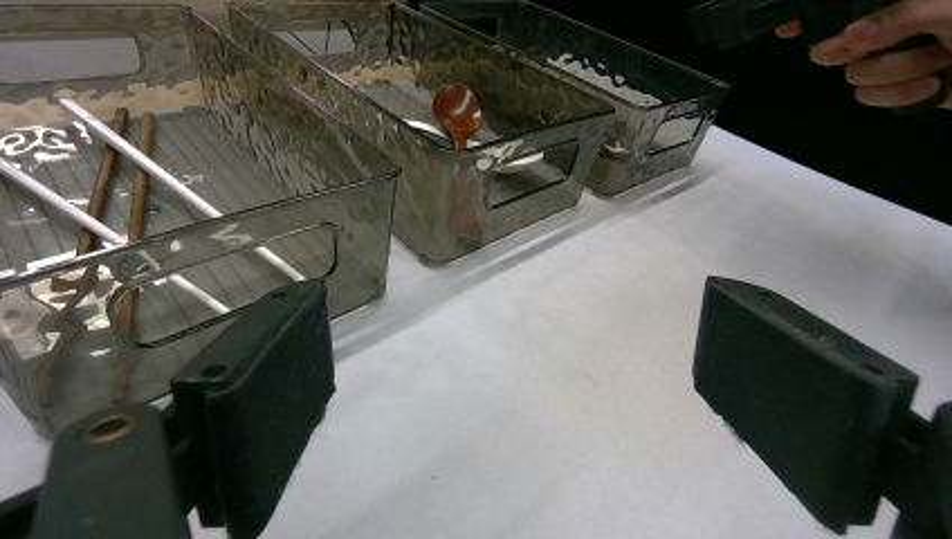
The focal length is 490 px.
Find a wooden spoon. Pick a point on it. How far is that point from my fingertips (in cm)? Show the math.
Where the fingertips would meet: at (517, 302), depth: about 11.4 cm
Wooden spoon: at (456, 111), depth: about 38.2 cm
Ahead = object depth - fingertip depth = 38.2 - 11.4 = 26.8 cm
Right of the fingertips: about -2.4 cm
Down from the fingertips: about -13.3 cm
Straight-line distance = sqrt(ahead^2 + right^2 + down^2) = sqrt(26.8^2 + (-2.4)^2 + (-13.3)^2) = 30.0 cm
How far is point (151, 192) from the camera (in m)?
0.291
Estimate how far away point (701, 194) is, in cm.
42.8
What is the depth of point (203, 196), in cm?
29.8
